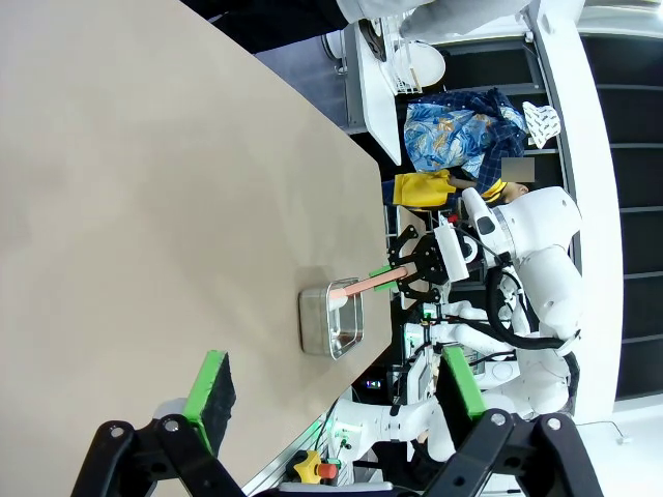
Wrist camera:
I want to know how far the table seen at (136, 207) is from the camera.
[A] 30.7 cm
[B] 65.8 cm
A
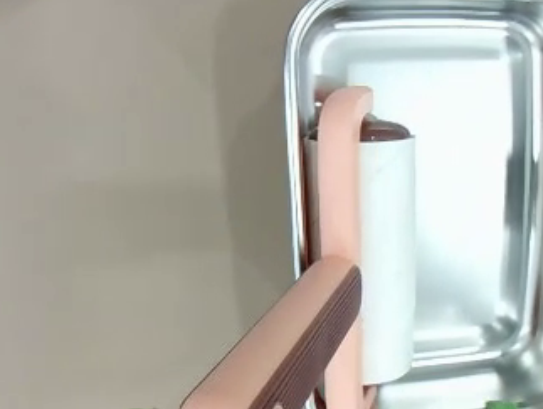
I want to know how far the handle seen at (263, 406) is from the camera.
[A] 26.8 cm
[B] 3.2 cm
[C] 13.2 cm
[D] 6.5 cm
C
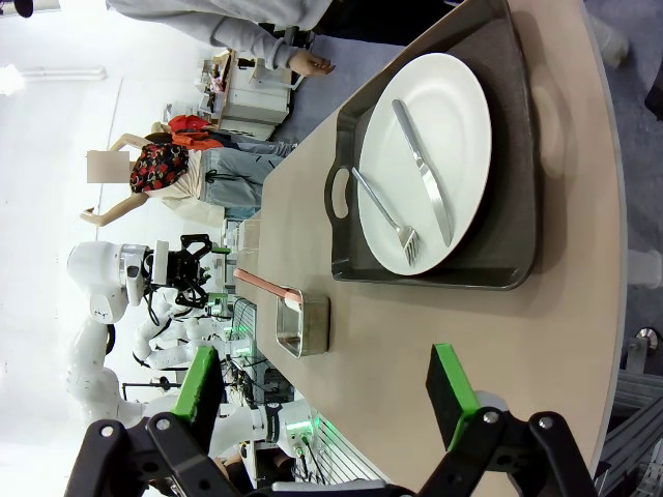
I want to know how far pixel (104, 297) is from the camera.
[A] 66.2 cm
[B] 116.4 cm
A
